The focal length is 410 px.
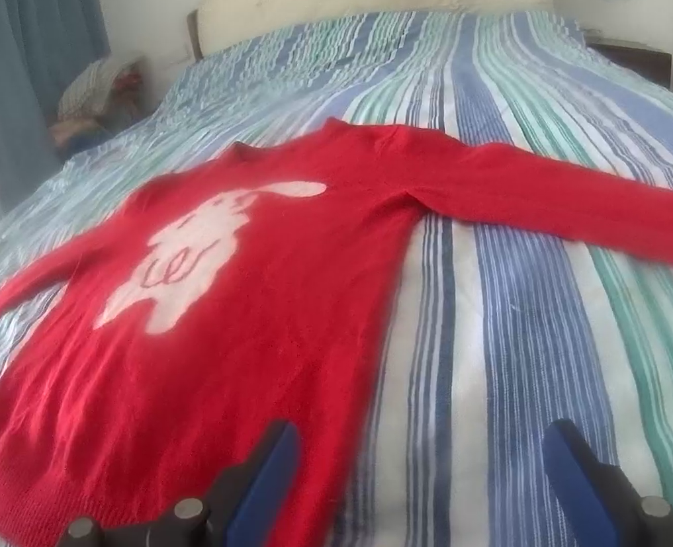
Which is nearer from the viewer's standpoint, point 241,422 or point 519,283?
point 241,422

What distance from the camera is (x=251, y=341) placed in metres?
0.208

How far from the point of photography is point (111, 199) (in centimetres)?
58.6

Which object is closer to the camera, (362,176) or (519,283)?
(519,283)

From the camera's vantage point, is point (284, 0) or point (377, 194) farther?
point (284, 0)

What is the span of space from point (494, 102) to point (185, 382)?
466 millimetres

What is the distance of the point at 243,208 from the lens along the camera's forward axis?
0.363 meters

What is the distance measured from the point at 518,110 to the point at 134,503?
49.9 cm

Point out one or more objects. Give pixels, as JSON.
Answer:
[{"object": "blue curtain", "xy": [17, 30]}]

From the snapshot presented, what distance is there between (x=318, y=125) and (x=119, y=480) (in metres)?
0.482

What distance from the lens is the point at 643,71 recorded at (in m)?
1.070

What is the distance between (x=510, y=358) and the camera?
162 mm

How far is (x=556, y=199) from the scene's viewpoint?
0.249m

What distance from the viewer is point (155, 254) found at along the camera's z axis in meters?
0.343

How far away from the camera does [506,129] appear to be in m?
0.380

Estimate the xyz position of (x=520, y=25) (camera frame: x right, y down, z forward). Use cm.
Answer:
(57.7, -88.5, 111.8)

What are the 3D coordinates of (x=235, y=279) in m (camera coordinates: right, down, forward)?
(-0.065, 0.003, 0.259)

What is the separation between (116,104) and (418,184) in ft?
7.755
